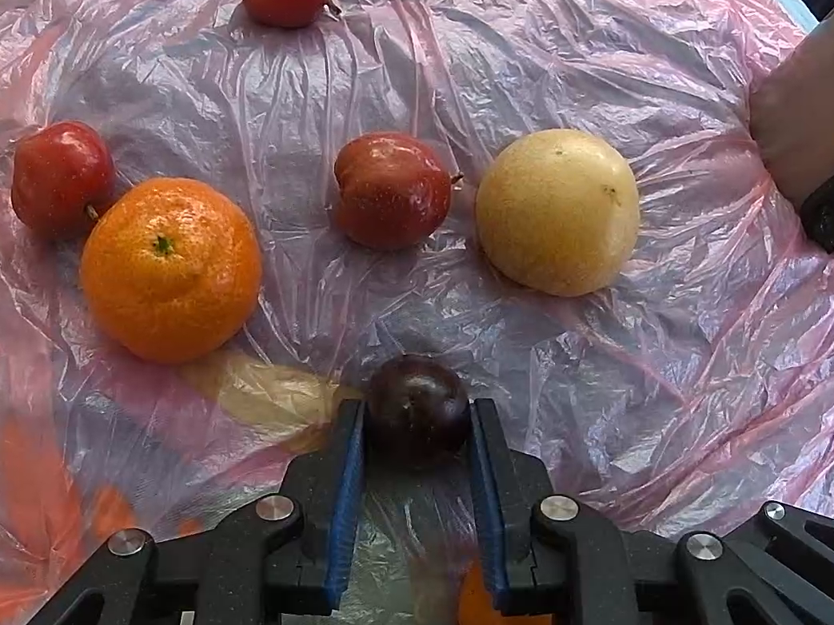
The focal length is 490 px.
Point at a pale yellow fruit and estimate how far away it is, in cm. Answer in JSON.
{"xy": [558, 201], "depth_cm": 12.5}
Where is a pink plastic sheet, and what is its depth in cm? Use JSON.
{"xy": [96, 439], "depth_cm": 9.5}
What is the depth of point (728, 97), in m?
0.219
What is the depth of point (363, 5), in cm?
17.4
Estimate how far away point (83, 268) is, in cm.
9.5
